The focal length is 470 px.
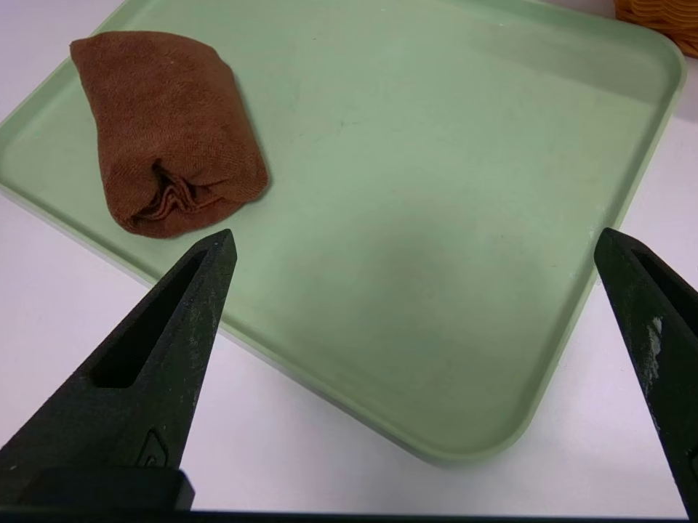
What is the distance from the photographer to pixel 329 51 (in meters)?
0.321

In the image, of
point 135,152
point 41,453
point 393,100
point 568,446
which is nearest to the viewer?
point 41,453

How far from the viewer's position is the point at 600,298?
0.721 feet

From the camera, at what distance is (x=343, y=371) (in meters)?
0.228

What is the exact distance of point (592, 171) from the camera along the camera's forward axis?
247mm

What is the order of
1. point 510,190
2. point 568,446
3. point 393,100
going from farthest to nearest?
point 393,100 > point 510,190 > point 568,446

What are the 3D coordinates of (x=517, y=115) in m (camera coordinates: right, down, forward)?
(0.099, -0.086, 0.271)

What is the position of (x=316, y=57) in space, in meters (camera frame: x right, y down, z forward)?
(-0.021, -0.138, 0.321)

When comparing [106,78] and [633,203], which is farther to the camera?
[106,78]

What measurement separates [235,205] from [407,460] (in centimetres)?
16.5

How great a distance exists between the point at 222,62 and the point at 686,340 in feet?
0.991

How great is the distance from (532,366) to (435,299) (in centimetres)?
5.5

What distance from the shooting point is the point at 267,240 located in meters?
0.267

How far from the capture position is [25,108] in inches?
13.50

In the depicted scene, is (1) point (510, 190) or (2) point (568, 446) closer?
(2) point (568, 446)

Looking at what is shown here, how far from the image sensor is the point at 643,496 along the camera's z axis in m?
0.183

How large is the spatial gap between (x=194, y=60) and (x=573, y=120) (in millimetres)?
216

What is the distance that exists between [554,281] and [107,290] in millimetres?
244

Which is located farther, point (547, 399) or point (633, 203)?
point (633, 203)

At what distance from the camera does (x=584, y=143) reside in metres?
0.255

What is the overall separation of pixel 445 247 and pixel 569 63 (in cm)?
14.4

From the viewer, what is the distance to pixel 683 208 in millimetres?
230

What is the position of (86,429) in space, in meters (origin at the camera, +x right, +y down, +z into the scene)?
(-0.036, 0.023, 0.065)
